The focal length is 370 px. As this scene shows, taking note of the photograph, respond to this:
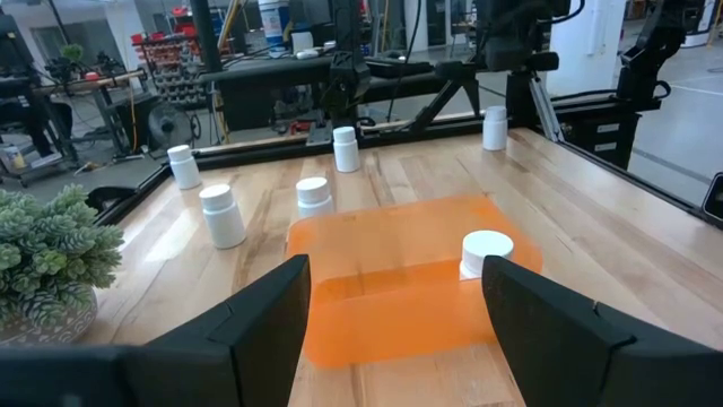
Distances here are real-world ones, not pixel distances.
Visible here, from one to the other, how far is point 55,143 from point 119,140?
0.598 metres

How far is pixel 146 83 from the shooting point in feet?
9.979

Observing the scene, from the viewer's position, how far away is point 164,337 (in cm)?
6.1

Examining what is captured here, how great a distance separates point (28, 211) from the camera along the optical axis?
0.277 metres

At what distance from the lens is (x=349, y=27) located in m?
0.629

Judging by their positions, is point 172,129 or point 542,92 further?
point 172,129

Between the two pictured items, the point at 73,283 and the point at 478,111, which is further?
the point at 478,111

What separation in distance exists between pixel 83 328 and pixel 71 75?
357.6cm

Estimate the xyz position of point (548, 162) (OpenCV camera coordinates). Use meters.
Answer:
(0.286, -0.070, 0.566)

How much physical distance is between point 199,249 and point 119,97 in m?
3.349

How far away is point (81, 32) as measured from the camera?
3150mm

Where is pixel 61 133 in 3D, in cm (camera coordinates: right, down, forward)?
(-256.9, -61.9, 306.5)

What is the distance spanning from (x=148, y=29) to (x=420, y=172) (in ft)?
11.789

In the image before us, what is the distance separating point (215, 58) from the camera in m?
0.877

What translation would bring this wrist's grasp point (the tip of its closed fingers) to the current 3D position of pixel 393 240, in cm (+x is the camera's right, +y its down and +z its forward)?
(1.8, 1.3, 24.8)

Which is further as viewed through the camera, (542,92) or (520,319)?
(542,92)

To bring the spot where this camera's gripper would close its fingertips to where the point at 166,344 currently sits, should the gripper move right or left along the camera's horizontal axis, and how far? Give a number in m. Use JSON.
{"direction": "left", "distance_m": 0.041}

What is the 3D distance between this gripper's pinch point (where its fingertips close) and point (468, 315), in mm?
165

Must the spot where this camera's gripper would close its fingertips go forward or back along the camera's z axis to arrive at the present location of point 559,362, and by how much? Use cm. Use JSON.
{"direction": "back", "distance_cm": 3.8}

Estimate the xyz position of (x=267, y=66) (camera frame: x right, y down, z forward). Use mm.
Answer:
(-235, -340, 880)

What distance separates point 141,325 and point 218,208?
14.3cm

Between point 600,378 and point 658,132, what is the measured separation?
101.64 inches

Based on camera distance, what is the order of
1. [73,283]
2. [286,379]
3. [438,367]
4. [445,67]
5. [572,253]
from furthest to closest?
[445,67], [572,253], [73,283], [438,367], [286,379]

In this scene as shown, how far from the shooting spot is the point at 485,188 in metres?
0.511

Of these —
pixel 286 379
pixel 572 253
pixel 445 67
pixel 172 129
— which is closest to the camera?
pixel 286 379

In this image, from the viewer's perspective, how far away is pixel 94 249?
0.307 meters

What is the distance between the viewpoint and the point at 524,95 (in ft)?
2.303
